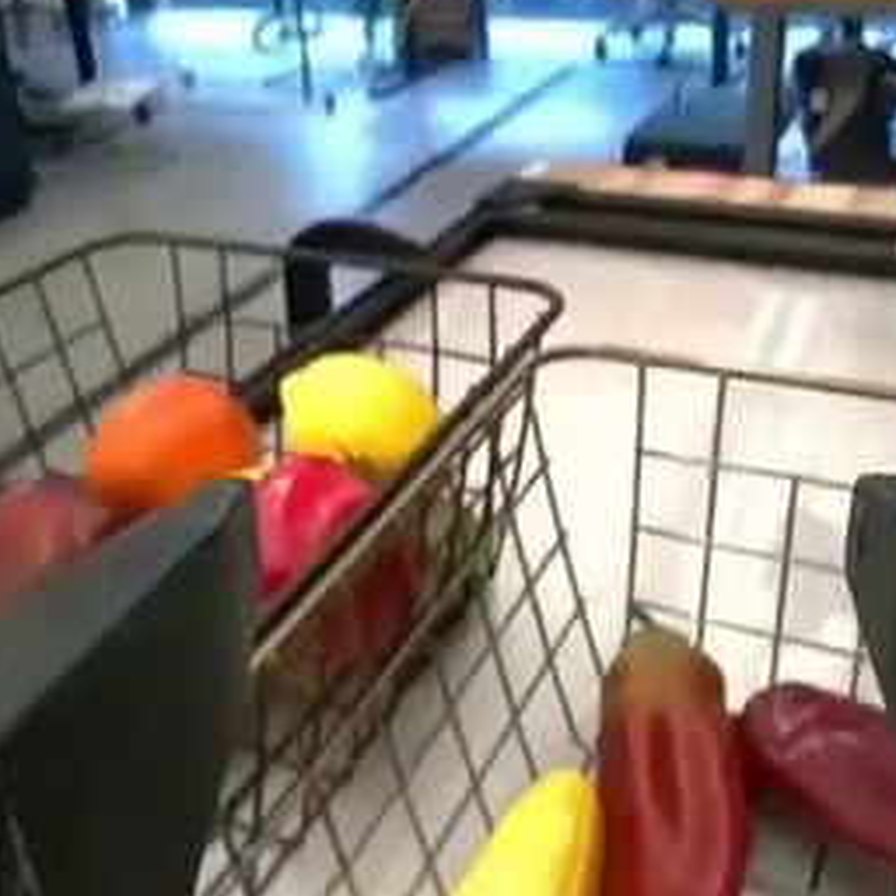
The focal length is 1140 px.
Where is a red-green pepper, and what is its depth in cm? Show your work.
Pixel: (666, 764)
Opposite edges: (600, 792), (743, 789)
Size in the image = sqrt((743 - 600)^2 + (792 - 789)^2) = 143 px
Real size: about 4.1 cm
Depth = focal length * real size / size in the image = 1140 * 4.1 / 143 = 32.7 cm
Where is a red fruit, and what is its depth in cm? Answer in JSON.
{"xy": [43, 519], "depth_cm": 40.5}
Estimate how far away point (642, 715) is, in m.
0.342
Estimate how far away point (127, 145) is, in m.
4.374
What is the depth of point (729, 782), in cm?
32.3
